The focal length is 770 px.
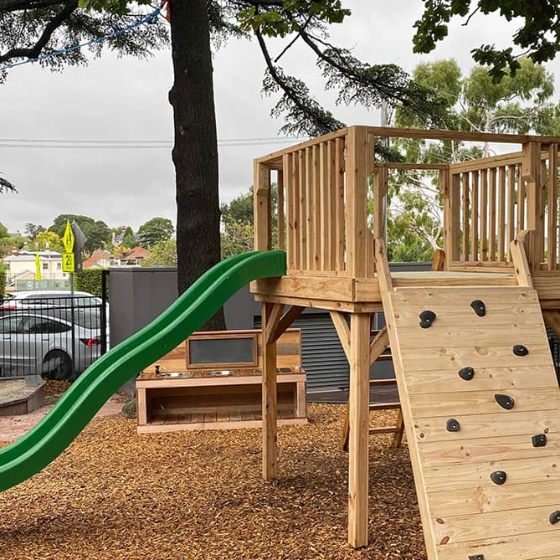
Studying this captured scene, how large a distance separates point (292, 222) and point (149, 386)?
3.81 m

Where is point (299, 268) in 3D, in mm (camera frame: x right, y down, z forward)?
(165, -101, 6525)

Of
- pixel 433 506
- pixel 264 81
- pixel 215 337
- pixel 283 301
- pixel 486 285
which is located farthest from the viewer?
pixel 264 81

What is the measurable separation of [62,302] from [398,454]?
1706 centimetres

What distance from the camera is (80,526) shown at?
6051 millimetres

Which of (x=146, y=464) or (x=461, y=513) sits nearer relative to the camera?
(x=461, y=513)

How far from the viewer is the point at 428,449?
4.67 metres

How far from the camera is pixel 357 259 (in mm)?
5349

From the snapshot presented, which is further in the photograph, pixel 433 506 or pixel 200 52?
pixel 200 52

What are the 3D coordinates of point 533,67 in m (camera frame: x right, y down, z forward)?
(12.82, -10.74, 38.18)

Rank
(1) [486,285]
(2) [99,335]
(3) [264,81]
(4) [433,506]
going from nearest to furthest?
1. (4) [433,506]
2. (1) [486,285]
3. (3) [264,81]
4. (2) [99,335]

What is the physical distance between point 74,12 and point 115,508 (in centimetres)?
955

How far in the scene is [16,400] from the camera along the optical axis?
11.3 metres

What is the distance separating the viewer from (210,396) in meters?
10.1

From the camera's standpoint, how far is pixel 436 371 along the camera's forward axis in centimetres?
496

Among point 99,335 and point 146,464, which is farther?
point 99,335

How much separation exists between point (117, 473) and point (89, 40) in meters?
8.75

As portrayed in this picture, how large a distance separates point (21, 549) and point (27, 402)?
613 cm

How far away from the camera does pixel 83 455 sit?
28.0ft

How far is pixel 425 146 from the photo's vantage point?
38.9m

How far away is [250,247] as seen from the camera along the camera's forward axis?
1689 inches

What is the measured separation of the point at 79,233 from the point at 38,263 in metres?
12.9

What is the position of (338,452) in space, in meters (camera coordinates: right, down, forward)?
(0.63, 1.85, 8.28)
